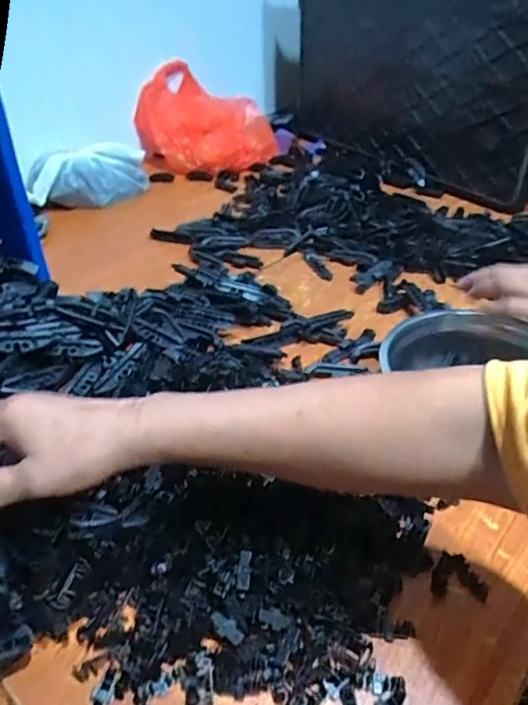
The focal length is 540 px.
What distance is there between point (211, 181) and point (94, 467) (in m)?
0.843

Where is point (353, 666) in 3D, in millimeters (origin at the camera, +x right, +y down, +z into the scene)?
(59, 206, 357)

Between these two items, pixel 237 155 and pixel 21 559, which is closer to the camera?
pixel 21 559

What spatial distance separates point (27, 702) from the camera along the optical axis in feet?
1.128

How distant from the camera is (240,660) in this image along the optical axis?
35.7cm

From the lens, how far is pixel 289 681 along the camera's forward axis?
1.145 feet

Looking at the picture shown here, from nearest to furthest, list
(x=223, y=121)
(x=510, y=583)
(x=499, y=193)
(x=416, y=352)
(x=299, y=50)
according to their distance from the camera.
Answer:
(x=510, y=583)
(x=416, y=352)
(x=499, y=193)
(x=223, y=121)
(x=299, y=50)

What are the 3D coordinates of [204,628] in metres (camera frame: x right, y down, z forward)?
(-0.040, 0.187, 0.369)

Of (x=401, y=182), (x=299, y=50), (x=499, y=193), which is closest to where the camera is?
(x=499, y=193)

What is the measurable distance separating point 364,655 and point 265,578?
0.081 metres

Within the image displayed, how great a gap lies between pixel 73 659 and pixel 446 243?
28.37 inches

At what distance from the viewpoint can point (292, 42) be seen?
136.3cm

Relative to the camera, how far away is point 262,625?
1.213 feet

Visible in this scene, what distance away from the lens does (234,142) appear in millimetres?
1124

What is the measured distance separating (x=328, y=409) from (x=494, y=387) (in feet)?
0.303

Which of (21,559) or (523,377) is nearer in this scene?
(523,377)

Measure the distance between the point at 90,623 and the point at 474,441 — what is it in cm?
28.6

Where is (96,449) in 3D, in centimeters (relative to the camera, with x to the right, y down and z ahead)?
(-10.2, 5.9, 33.2)

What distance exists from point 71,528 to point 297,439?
0.193m

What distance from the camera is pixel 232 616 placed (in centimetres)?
37.4

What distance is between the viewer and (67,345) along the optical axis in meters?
0.563

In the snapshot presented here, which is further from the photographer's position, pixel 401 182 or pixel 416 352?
pixel 401 182

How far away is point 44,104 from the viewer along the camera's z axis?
1.269 m
